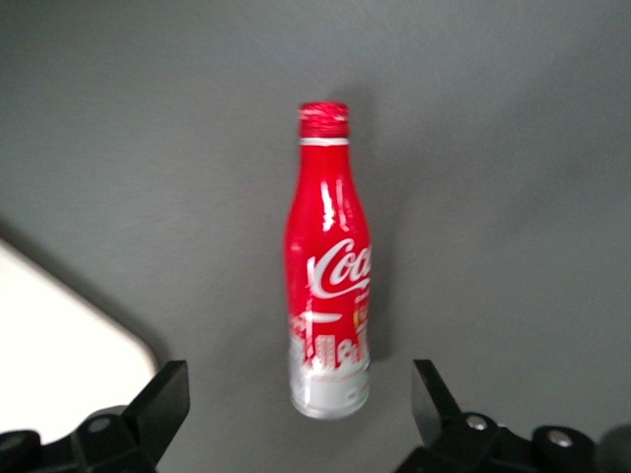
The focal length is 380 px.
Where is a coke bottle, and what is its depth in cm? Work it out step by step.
Pixel: (329, 266)
Opposite edges: (327, 102), (327, 418)
Apparent size = 418 − 102 = 316 px
Physical size ≈ 16.9 cm
Depth = focal length × physical size / apparent size = 380 × 16.9 / 316 = 20.3 cm
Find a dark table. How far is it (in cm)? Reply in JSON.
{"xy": [513, 196], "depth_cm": 23.7}
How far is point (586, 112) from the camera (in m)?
0.221
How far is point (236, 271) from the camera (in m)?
0.257
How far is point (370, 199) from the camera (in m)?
0.241
